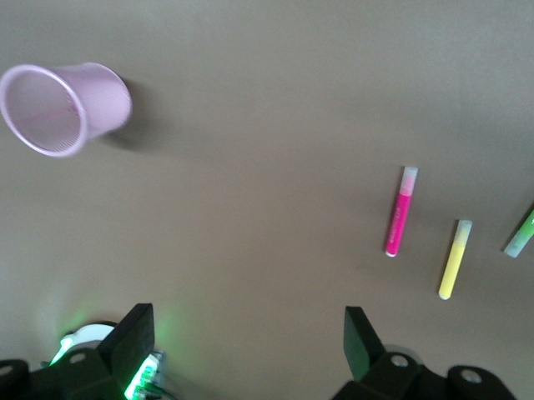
Query: Between saying the pink cup is on the photo's right and saying it is on the photo's left, which is the mistake, the second or the first?
Result: the first
Query: Were the pink cup exchanged with an item placed at the very middle of the picture, in which direction, left or right, would the item be carried?
Result: left
